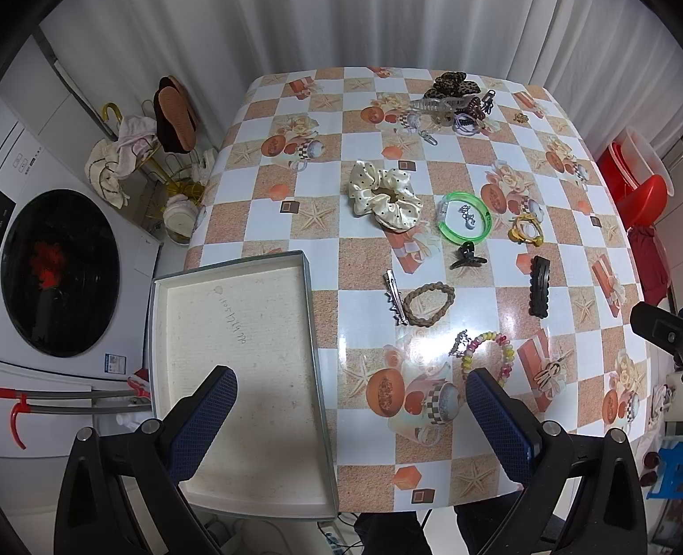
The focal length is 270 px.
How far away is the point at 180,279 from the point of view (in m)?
0.312

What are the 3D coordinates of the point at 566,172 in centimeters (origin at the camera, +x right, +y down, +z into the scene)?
(41.2, -20.1, 35.0)

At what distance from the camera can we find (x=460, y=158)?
36.8 centimetres

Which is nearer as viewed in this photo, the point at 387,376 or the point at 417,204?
the point at 387,376

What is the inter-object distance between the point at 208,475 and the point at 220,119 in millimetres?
958

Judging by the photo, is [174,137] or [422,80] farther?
[174,137]

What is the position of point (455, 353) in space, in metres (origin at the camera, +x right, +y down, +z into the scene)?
(0.126, 0.084, 0.277)

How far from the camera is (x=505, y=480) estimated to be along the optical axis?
213 mm

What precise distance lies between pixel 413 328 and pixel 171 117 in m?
0.818

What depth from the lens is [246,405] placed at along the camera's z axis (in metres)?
0.269

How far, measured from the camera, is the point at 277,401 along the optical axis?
0.886 feet

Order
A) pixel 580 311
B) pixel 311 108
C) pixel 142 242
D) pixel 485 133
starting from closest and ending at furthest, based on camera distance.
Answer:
pixel 580 311 < pixel 485 133 < pixel 311 108 < pixel 142 242

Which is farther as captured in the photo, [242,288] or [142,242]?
[142,242]

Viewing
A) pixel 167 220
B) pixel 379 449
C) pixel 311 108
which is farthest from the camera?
pixel 167 220

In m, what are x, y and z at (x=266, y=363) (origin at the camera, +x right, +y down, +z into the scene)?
(-0.084, 0.095, 0.284)

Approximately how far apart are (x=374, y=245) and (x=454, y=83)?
0.365 m

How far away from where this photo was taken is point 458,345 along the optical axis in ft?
0.917

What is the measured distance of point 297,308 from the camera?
30.5cm

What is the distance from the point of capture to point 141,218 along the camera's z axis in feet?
3.515

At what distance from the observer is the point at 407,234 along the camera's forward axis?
0.330 m

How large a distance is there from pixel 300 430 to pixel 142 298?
0.968 metres

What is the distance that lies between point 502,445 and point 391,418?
0.215 m

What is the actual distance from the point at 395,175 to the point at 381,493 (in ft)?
1.223
